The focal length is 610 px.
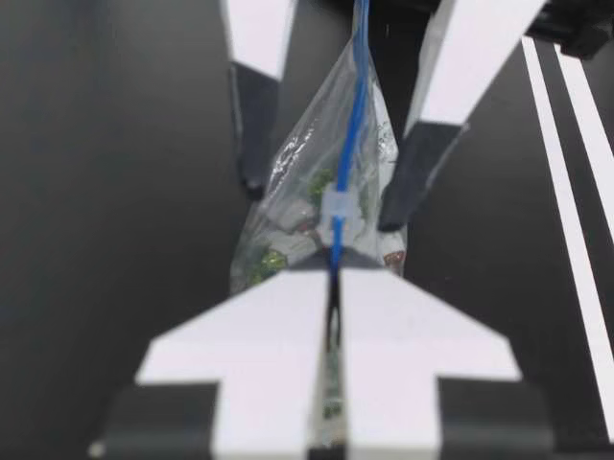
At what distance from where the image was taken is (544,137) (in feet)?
1.400

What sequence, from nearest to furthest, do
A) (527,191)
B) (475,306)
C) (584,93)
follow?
1. (475,306)
2. (527,191)
3. (584,93)

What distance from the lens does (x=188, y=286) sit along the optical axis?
31.4 centimetres

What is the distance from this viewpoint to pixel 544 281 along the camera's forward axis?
13.31 inches

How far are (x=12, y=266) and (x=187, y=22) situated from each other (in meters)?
0.263

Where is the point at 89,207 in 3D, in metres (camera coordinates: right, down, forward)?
(-0.133, -0.011, 0.346)

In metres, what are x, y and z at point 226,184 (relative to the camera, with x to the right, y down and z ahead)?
(-0.059, -0.025, 0.367)

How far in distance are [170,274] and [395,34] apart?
12.01 inches

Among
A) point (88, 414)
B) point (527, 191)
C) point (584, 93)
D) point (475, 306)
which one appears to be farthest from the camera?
point (584, 93)

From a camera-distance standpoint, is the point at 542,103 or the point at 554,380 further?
the point at 542,103

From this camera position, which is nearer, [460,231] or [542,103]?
[460,231]

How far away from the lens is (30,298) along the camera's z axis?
0.301 metres

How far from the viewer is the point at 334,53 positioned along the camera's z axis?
1.575ft

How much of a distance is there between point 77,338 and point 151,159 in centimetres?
13.0

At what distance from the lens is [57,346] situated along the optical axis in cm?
28.4

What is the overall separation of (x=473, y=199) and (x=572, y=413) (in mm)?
143

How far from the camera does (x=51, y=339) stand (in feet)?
0.939

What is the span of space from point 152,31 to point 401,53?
0.651 feet

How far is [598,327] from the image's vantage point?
1.073ft

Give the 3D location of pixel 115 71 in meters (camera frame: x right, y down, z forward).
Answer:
(-0.151, -0.112, 0.438)

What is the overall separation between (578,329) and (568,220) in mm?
80

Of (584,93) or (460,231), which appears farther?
(584,93)

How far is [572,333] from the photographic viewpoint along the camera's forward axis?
1.038 feet
